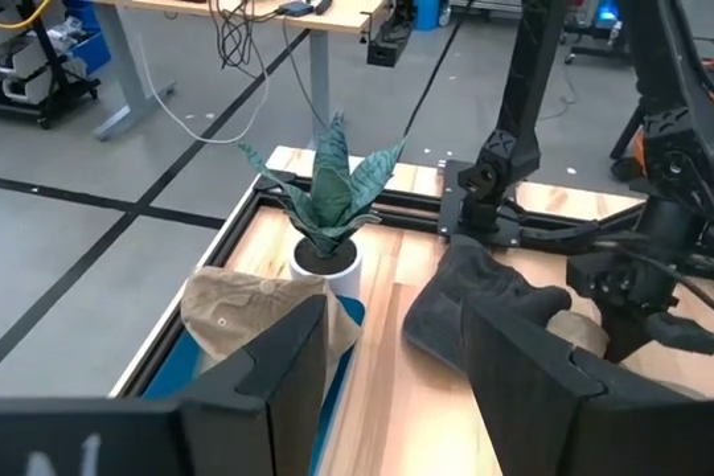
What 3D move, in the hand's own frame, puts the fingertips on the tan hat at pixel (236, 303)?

Left by 140 mm, down by 159 mm, forward by 305 mm

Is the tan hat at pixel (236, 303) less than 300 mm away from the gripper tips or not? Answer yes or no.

No

